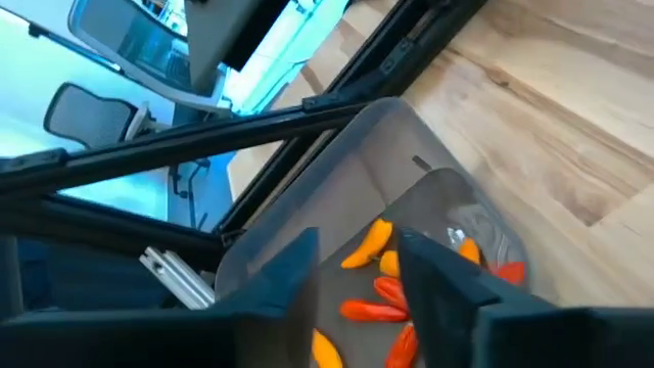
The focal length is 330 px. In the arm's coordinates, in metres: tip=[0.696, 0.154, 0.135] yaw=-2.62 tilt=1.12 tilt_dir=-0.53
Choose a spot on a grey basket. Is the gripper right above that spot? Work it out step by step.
Grey basket: at (342, 182)
Where the gripper would land: (513, 298)
Offset right in the image ≈ -0.114 m
Offset up in the image ≈ 0.117 m
Image right, in the arm's axes = (cos(yaw), sin(yaw)) = (cos(-2.62), sin(-2.62)) = (-0.867, -0.498)
Image up, in the arm's axes = (-sin(yaw), cos(yaw)) = (0.498, -0.867)
Move = offset right · image right + offset up · image up = -0.114 · (-0.867, -0.498) + 0.117 · (0.498, -0.867) = (0.157, -0.045) m
Target = tip + move = (0.696, 0.154) + (0.157, -0.045) = (0.853, 0.109) m
Length of the move = √(0.157² + (-0.045)²) = 0.163 m
Lined up (within 0.02 m)? 0.163 ≥ 0.02, so no
